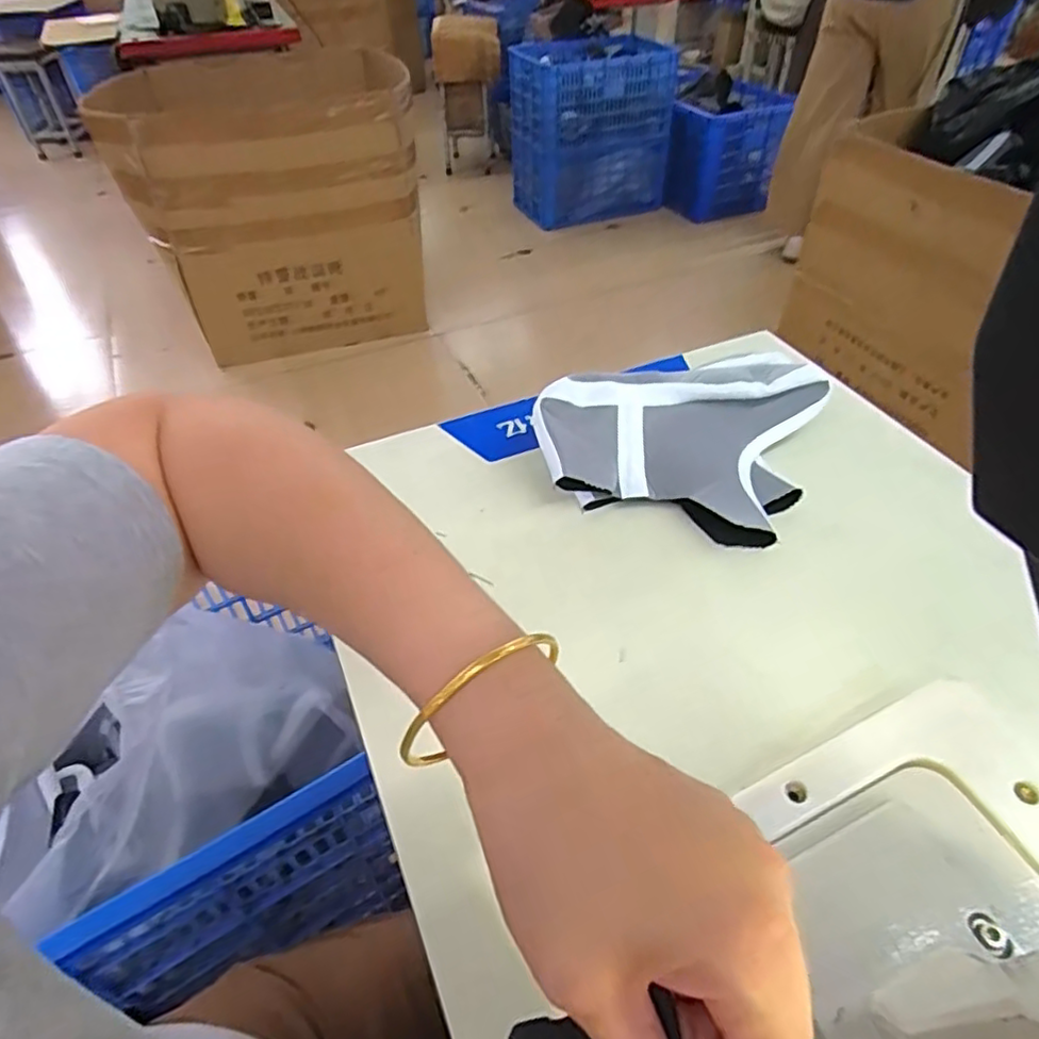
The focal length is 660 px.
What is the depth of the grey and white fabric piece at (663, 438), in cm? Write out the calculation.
Edges: (533, 404), (826, 404)
Physical size ≈ 25.1 cm
Size in pixels = 826 - 533 = 293 px
Depth = focal length · physical size / size in pixels = 660 · 25.1 / 293 = 56.5 cm
